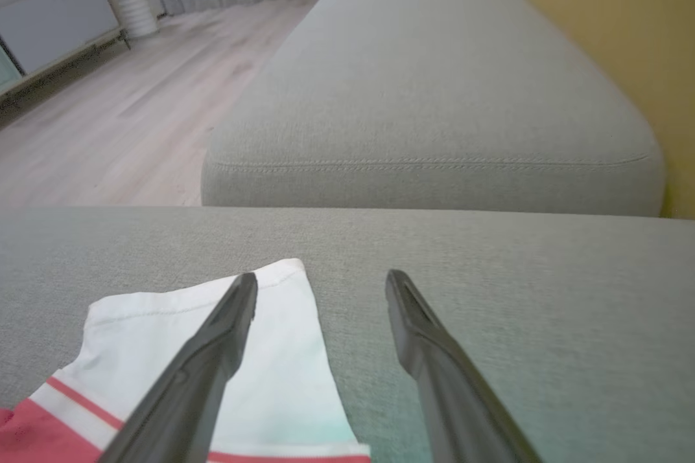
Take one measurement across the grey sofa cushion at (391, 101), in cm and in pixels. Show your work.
True size ≈ 49.5 cm
Opposite edges: (241, 98), (633, 107)
Size in the image = sqrt((633 - 241)^2 + (107 - 98)^2) = 392 px
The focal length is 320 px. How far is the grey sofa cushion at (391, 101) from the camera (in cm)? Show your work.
Distance = focal length * true size / size in the image = 320 * 49.5 / 392 = 40.4 cm
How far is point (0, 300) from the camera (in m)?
0.22
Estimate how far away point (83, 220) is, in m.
0.28
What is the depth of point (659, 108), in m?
0.35
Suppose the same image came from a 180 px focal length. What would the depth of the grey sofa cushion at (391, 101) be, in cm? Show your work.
Distance = focal length * true size / size in the image = 180 * 49.5 / 392 = 22.7 cm
